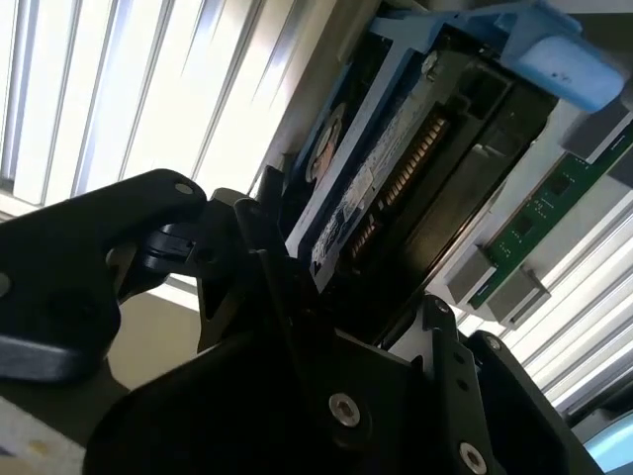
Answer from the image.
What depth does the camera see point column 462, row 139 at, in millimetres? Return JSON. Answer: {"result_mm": 76}
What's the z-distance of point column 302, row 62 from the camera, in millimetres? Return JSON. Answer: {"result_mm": 204}
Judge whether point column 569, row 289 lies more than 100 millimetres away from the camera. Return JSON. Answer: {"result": true}
